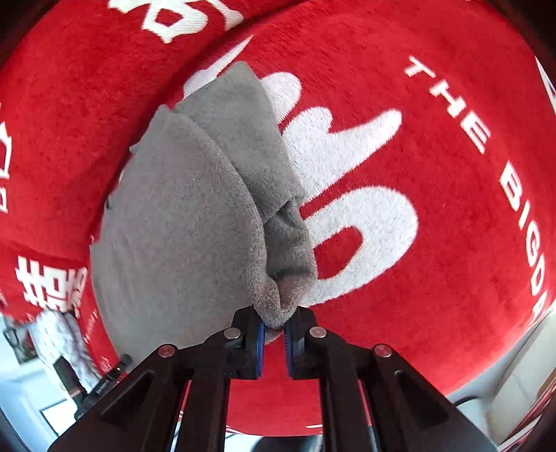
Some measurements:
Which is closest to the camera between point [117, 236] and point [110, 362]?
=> point [117, 236]
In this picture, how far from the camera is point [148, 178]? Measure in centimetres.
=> approx. 20.0cm
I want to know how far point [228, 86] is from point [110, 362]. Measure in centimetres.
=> approx. 70.8cm
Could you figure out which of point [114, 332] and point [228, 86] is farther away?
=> point [114, 332]
